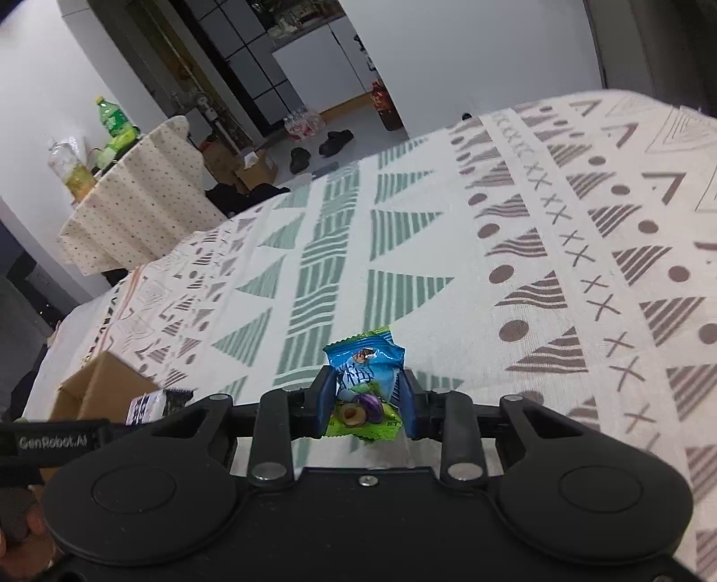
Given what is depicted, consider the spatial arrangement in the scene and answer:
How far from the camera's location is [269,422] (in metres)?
0.07

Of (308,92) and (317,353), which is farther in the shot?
(308,92)

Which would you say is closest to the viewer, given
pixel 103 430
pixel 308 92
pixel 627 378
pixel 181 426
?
pixel 181 426

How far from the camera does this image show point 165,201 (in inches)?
30.26

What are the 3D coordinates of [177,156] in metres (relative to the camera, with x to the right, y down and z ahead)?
(-0.558, -0.404, 0.801)

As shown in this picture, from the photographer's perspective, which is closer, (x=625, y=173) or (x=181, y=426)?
(x=181, y=426)

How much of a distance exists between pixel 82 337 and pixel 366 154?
1.48 meters

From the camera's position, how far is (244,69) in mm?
2447

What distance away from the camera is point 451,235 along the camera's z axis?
26.6cm

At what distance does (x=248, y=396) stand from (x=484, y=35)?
1.35 metres

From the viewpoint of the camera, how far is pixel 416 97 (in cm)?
116.6

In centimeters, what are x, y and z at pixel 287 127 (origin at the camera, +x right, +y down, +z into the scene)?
(-60.2, -125.5, 224.3)

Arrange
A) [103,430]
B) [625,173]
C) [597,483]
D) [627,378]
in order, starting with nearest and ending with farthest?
[597,483], [103,430], [627,378], [625,173]

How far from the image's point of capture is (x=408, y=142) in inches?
16.39

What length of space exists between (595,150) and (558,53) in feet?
3.86

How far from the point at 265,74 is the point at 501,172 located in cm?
312.3

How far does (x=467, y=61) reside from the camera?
1.01 meters

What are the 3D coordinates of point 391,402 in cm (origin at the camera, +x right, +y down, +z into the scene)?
(1.0, 4.4, 13.1)

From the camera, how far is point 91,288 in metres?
1.30

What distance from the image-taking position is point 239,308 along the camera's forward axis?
355 millimetres

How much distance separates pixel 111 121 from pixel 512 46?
1434mm

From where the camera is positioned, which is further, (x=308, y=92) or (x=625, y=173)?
(x=308, y=92)

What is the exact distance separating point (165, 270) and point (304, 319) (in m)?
0.45
